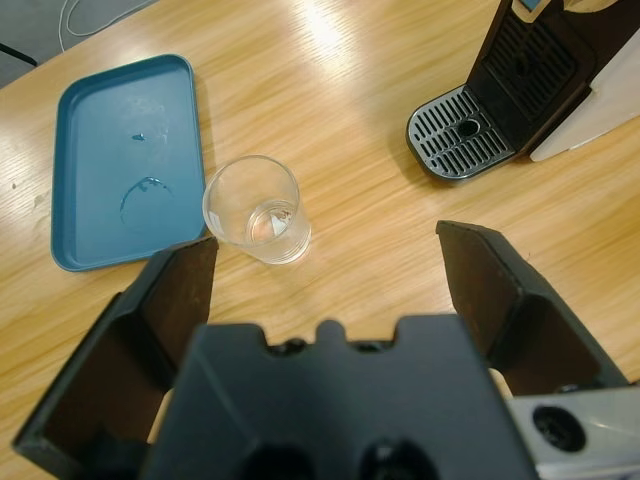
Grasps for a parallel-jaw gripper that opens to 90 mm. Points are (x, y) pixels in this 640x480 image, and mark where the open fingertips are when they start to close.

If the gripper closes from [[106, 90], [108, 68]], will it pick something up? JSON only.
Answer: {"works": true}

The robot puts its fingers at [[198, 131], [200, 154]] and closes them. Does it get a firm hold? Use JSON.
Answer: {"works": false, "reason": "too_narrow"}

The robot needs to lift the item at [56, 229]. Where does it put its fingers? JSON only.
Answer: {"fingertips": [[186, 145], [212, 139]]}

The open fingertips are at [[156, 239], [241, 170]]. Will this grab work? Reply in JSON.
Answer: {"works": false, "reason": "finger_hits_object"}

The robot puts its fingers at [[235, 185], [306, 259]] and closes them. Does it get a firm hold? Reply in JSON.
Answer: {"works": false, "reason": "slips"}

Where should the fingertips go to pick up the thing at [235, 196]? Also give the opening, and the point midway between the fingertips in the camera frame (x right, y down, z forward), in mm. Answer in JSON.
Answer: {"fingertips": [[210, 243], [298, 169]], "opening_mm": 90, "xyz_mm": [-56, -42, 235]}

